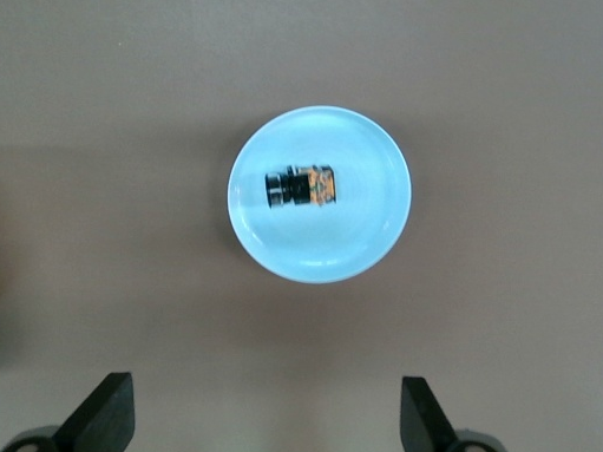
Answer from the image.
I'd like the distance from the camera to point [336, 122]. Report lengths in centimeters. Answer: 44.4 cm.
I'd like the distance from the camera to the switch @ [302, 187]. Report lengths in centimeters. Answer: 44.2 cm.
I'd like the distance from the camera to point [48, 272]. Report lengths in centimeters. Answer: 48.6 cm.
